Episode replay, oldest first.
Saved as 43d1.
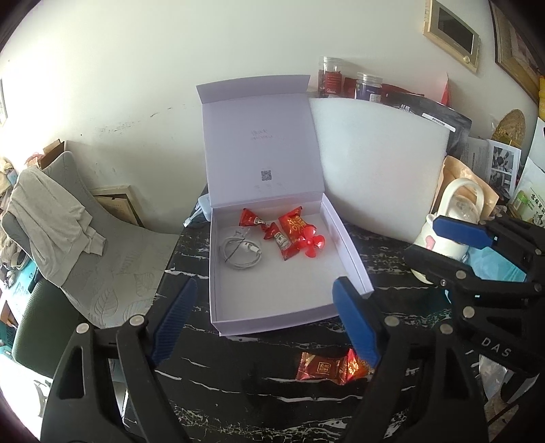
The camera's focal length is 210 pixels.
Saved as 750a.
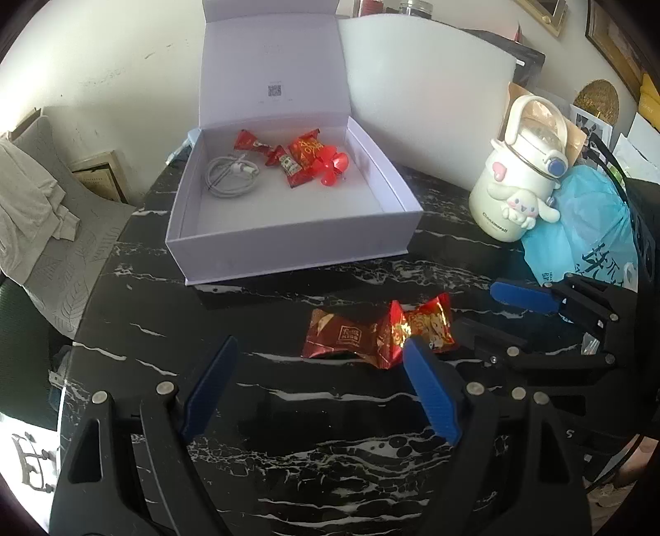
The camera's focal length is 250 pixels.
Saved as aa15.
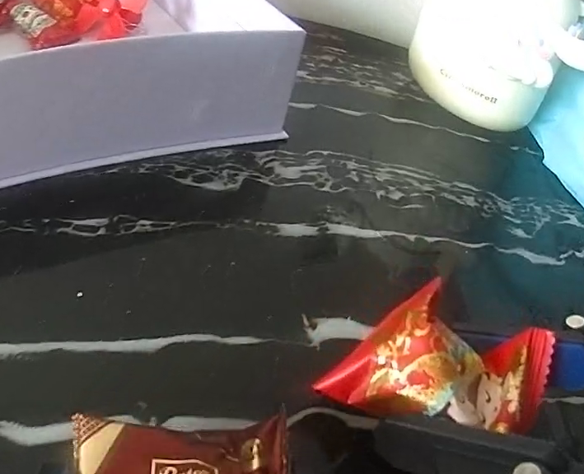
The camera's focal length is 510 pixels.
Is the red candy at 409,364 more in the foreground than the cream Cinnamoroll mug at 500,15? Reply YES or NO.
YES
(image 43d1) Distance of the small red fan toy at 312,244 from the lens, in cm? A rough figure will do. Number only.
35
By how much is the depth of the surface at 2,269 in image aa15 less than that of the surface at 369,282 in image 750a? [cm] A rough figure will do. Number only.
7
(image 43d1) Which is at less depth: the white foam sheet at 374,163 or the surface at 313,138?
white foam sheet at 374,163
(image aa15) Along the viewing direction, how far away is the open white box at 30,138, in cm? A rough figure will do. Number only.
18
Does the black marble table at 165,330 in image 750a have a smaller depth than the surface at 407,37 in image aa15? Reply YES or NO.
YES
